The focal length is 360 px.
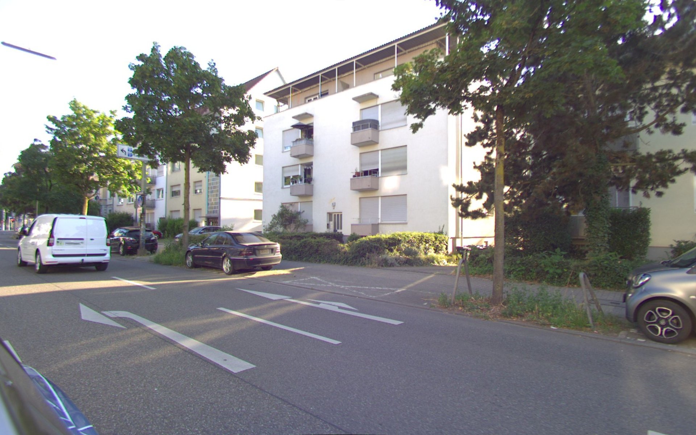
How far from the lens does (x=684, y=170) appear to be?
36.4ft

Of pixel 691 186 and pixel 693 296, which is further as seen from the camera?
pixel 691 186

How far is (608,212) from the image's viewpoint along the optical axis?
1060 centimetres

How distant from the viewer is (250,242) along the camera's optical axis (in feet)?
38.7

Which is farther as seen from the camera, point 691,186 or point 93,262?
point 691,186

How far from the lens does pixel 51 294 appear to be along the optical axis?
24.8 ft

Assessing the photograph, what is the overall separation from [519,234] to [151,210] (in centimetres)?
4281

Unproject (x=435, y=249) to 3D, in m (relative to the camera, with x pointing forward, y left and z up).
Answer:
(18.77, -4.85, -1.66)

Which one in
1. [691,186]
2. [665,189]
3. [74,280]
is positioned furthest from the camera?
[691,186]

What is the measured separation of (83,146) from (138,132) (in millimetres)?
15830

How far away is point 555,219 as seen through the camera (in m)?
13.2

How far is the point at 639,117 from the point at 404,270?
8892 mm

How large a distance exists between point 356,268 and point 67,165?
24.8 metres

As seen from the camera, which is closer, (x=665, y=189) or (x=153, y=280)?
(x=153, y=280)

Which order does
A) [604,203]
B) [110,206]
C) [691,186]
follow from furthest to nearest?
[110,206]
[691,186]
[604,203]

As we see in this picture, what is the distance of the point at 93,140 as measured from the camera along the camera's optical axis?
81.8 ft

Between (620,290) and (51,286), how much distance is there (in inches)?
523

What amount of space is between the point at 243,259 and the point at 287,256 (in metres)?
4.93

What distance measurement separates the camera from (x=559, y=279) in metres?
9.42

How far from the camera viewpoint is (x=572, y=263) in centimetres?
925

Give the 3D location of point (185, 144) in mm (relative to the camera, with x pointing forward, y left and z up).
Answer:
(15838, 6902, 3034)

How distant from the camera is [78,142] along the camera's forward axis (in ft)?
90.6

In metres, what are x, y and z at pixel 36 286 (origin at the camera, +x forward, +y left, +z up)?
(8.47, 7.18, -1.61)
